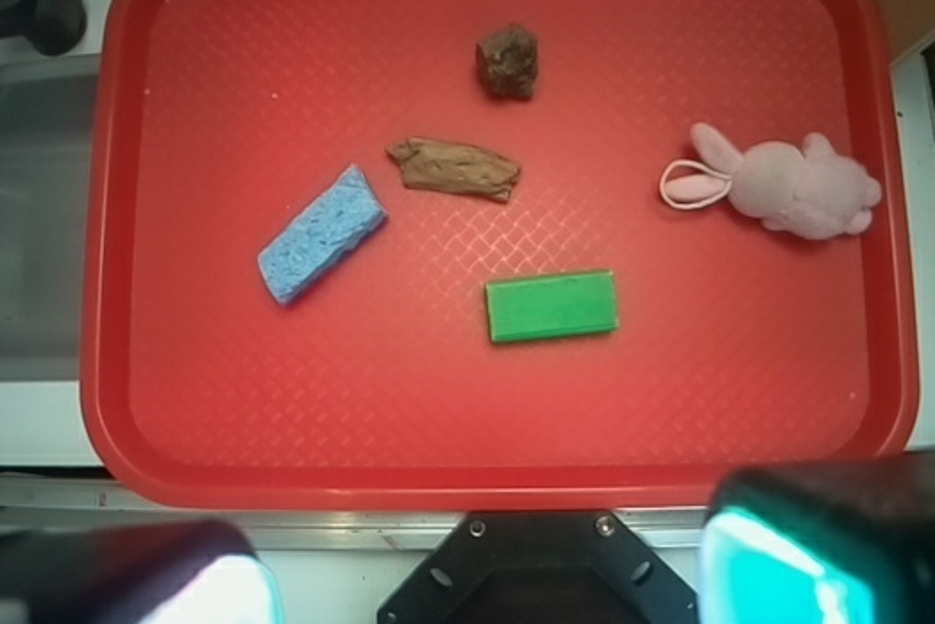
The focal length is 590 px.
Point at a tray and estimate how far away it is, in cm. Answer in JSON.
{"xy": [183, 413], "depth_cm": 28.8}
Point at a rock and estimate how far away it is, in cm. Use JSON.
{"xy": [506, 63], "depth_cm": 28.5}
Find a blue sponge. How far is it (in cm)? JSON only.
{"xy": [319, 236], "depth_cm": 28.4}
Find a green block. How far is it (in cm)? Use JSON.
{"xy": [551, 306], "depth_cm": 28.6}
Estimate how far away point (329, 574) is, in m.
0.29
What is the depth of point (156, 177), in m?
0.30
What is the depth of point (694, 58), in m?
0.31
